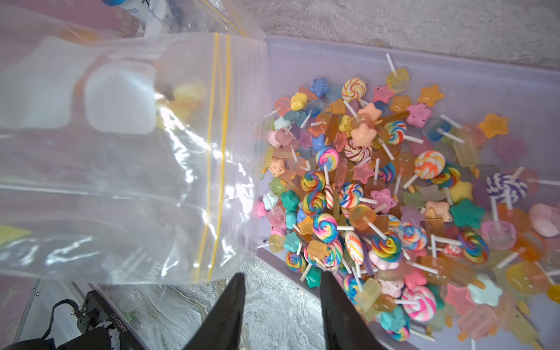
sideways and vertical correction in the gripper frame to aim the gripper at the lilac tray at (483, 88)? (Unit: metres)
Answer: Go 0.197 m right and 0.070 m up.
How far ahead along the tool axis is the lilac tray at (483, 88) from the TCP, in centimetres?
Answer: 14.5 cm along the approach axis.
